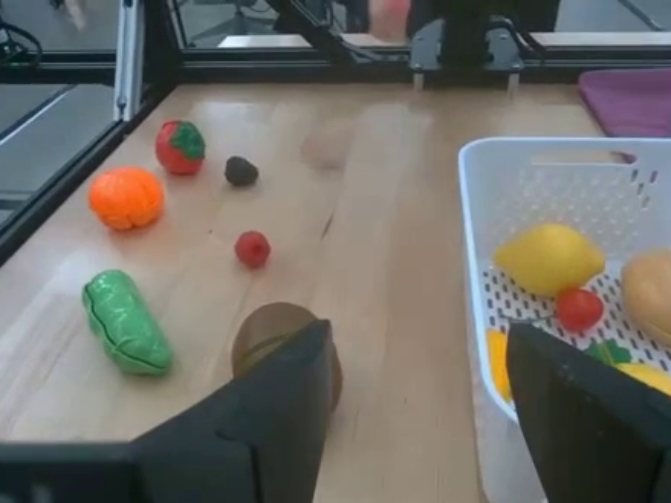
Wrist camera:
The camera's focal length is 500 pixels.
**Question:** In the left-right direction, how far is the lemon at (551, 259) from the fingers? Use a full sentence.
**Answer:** The lateral move that lines the hand up with the lemon at (551, 259) is 0.094 m to the right.

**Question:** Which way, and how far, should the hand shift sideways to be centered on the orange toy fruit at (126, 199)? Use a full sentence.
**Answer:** Compared with the fingertips, the orange toy fruit at (126, 199) sits off to the side by 0.194 m to the left.

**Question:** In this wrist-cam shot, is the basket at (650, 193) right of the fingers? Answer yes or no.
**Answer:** yes

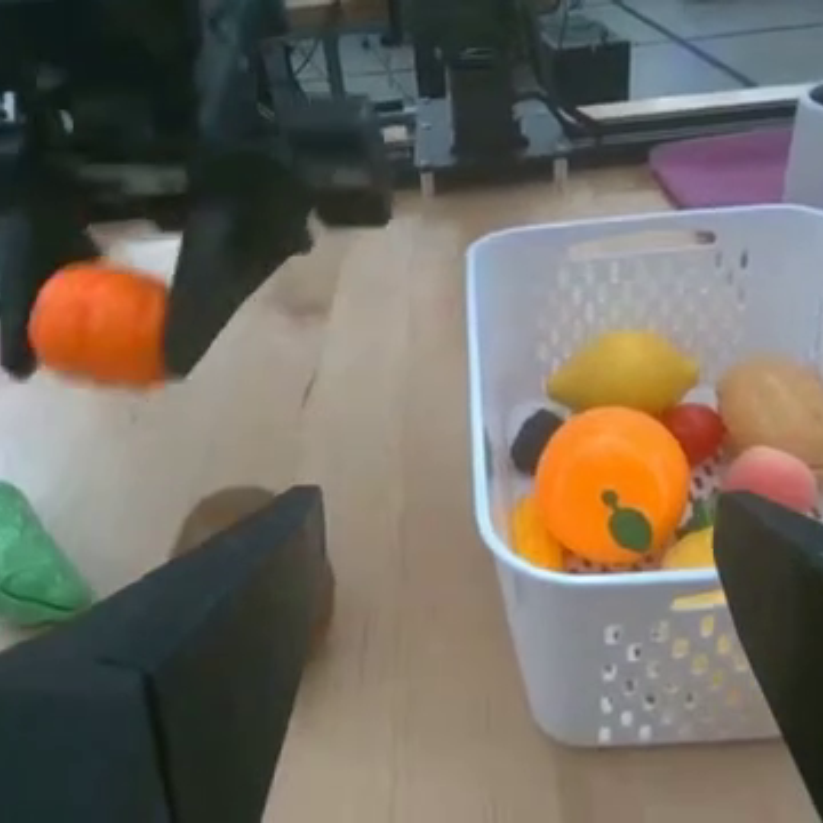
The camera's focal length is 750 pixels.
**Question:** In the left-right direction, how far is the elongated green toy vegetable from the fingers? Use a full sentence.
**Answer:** The lateral move that lines the hand up with the elongated green toy vegetable is 0.161 m to the left.

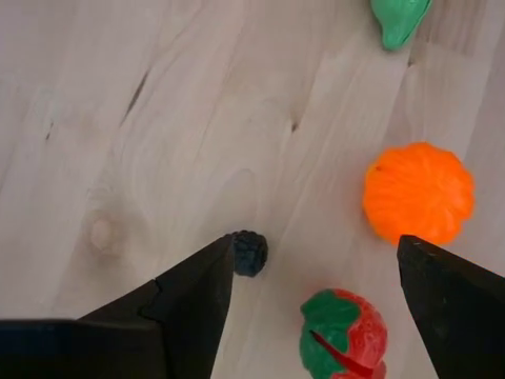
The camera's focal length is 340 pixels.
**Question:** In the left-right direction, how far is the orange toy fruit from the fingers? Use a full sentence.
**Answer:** The lateral move that lines the hand up with the orange toy fruit is 0.050 m to the right.

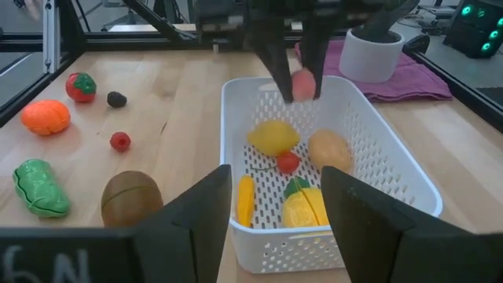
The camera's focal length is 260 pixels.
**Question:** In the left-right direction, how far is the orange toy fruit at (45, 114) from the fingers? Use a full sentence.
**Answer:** The lateral move that lines the hand up with the orange toy fruit at (45, 114) is 0.284 m to the left.

